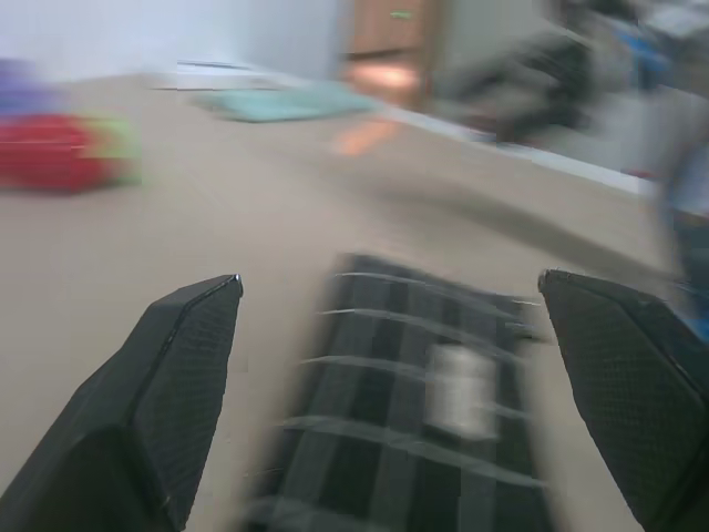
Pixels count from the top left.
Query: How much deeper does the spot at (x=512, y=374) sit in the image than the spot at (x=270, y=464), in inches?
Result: 3 inches
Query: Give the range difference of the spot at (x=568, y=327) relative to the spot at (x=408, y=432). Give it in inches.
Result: -4 inches
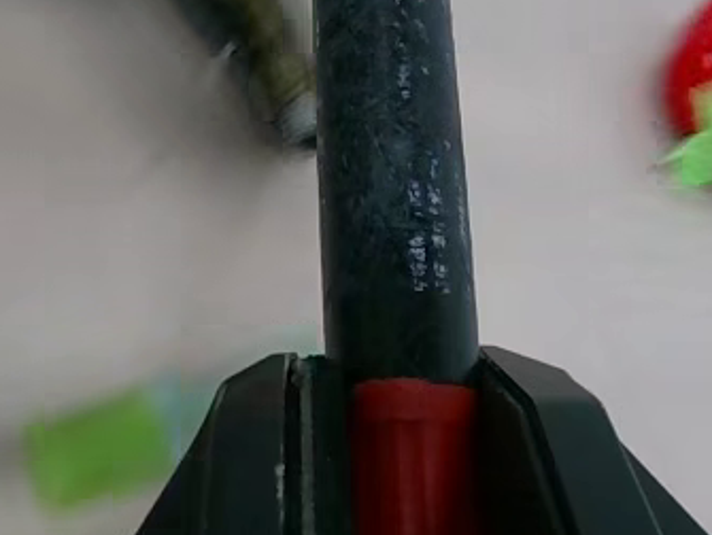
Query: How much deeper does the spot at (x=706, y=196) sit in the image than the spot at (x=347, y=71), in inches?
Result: 12 inches
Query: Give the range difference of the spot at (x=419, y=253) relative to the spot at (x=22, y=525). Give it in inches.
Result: -4 inches
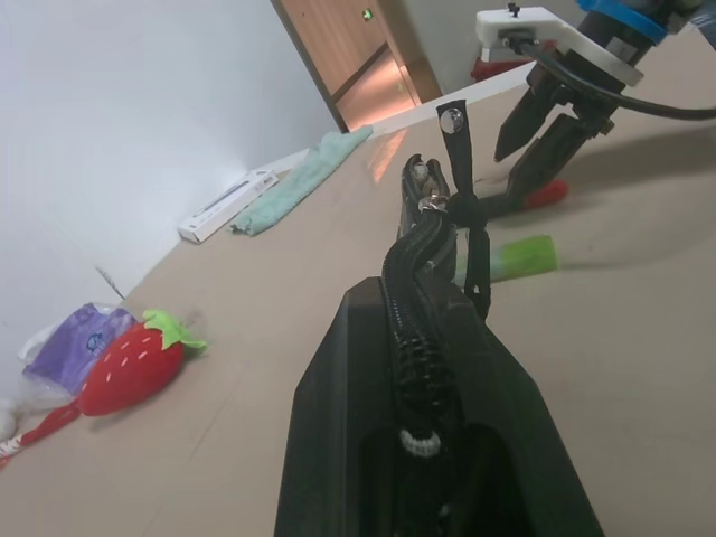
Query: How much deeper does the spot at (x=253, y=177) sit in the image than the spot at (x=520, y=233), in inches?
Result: 18 inches
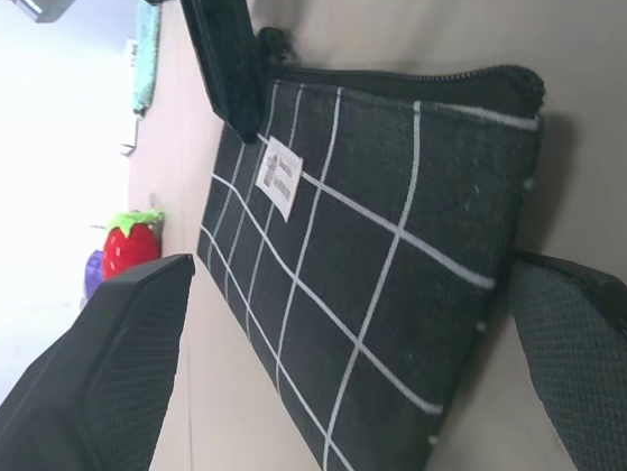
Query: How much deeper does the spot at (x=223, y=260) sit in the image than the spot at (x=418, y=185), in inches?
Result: 5 inches
